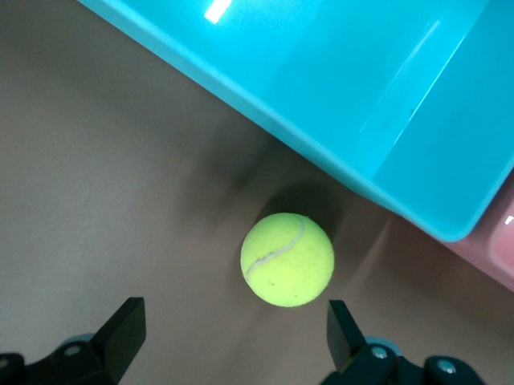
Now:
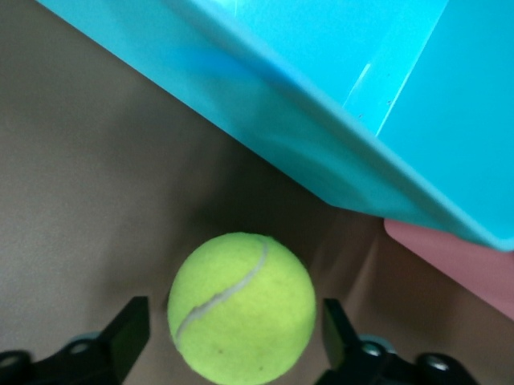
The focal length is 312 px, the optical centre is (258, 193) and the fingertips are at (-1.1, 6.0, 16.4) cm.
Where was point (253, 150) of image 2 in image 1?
[288, 145]
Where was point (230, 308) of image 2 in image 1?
[279, 261]
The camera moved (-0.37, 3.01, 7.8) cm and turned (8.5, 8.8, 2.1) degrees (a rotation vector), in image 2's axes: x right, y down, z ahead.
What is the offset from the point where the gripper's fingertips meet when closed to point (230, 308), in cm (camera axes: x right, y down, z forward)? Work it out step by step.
Same point in image 1: (279, 261)
Lens distortion: small
With the camera's turn undone = (279, 261) rotated by (-8.5, -8.8, -2.1) degrees = (234, 312)
Disparity in x = 234 − 230 = 4 px, too small to triangulate
Depth by eye ≈ 11.8 cm
Right of the camera = (x − centre x) × depth / focal length = (230 − 258) × 11.8 / 312 = -1.1 cm
Down from the camera = (y − centre y) × depth / focal length = (308 − 193) × 11.8 / 312 = 4.3 cm
From the fingertips = (right, down, depth) − fingertips = (-1.1, 4.3, 11.8) − (-1.1, 6.0, 16.4) = (0.0, -1.7, -4.6) cm
Between the fingers? no
